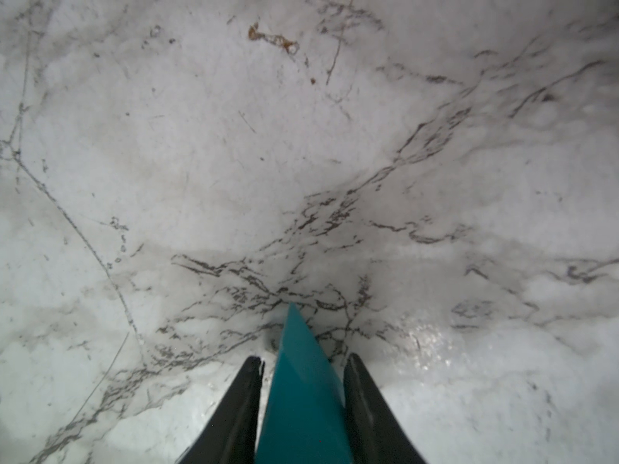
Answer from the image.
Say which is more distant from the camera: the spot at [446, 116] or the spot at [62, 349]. the spot at [62, 349]
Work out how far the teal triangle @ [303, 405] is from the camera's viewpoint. 3.0in
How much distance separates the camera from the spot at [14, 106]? 4.0in
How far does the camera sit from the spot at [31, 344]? 4.6in
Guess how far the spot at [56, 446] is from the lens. 4.8in
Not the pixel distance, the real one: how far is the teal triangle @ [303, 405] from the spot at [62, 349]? 4.5in
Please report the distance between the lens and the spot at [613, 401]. 3.7in
